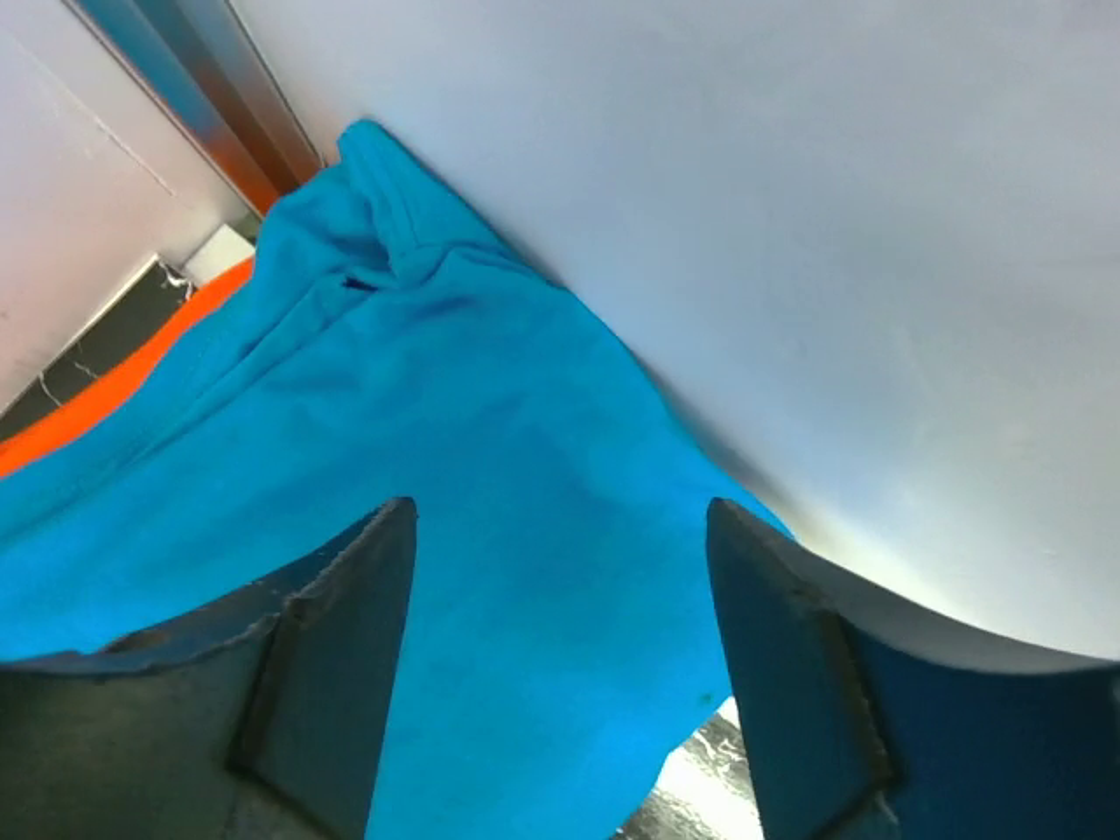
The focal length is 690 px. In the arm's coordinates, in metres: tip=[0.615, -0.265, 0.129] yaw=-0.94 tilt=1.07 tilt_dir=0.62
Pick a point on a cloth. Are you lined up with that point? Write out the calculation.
Cloth: at (464, 389)
Spot straight below the gripper: (556, 532)
Offset right in the image: about -0.029 m
Offset up in the image: about 0.043 m
Image right, in the arm's axes = (cos(yaw), sin(yaw)) = (cos(-0.94), sin(-0.94)) = (0.590, -0.808)
Image up, in the arm's axes = (-sin(yaw), cos(yaw)) = (0.808, 0.590)
Move = offset right * image right + offset up * image up = -0.029 * (0.590, -0.808) + 0.043 * (0.808, 0.590) = (0.018, 0.049) m
Target = tip + move = (0.615, -0.265) + (0.018, 0.049) = (0.633, -0.216) m
Length of the move = sqrt(0.018^2 + 0.049^2) = 0.052 m
Lined up (within 0.02 m)? 0.052 >= 0.02, so no
